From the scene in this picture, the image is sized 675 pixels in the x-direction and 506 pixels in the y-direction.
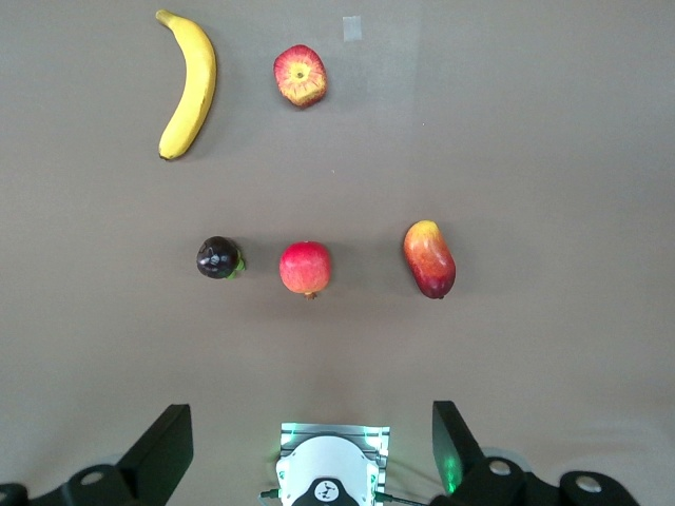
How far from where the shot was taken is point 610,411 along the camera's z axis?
2.377 ft

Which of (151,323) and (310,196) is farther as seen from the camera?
(151,323)

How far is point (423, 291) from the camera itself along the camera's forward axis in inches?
24.24

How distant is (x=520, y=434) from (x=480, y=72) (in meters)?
0.620

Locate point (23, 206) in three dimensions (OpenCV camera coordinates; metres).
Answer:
(-0.481, -0.078, 0.614)

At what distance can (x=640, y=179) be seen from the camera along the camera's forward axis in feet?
1.983

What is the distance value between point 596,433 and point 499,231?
0.439m

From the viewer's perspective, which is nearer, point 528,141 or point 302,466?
point 528,141

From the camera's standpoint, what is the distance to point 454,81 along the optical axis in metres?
0.565

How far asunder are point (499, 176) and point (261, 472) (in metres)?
0.669

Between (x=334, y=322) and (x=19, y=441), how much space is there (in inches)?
24.53

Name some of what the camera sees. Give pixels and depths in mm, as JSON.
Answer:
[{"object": "banana", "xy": [188, 85], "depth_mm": 538}, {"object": "apple", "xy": [301, 77], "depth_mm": 510}]

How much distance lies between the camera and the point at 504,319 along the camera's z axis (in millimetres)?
672

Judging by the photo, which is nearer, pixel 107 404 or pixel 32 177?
pixel 32 177

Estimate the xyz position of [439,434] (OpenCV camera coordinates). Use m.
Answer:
(0.035, 0.063, 0.145)

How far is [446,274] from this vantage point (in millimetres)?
594

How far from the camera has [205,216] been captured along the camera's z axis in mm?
620

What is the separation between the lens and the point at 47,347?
68.4 cm
